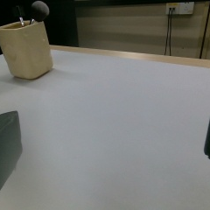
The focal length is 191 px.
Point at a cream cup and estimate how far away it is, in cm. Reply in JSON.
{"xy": [25, 49], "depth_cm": 37.8}
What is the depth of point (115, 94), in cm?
32.4
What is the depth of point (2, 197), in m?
0.18
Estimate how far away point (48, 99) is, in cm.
33.5
